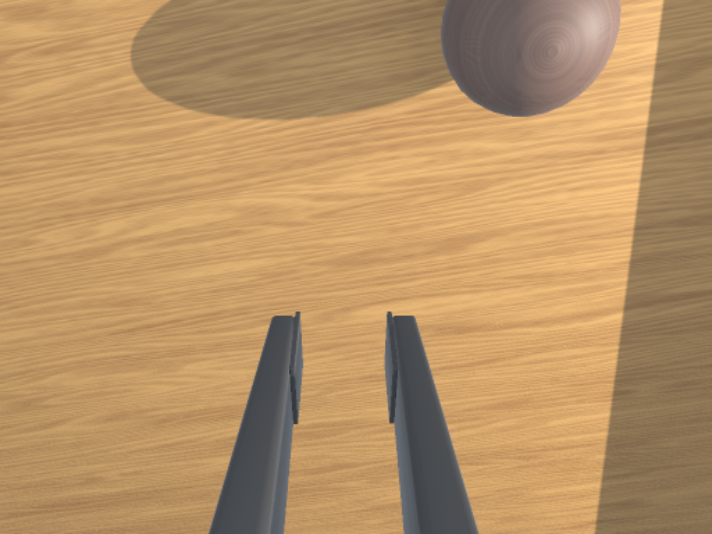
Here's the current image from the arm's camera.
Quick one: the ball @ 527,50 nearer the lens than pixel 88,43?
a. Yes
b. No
a
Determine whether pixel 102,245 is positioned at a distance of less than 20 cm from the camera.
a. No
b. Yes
a
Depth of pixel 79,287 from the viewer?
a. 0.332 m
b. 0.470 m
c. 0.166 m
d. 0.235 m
a
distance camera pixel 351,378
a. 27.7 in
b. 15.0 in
b
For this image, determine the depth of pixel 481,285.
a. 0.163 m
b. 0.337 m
b
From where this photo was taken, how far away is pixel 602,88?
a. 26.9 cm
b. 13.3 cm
a
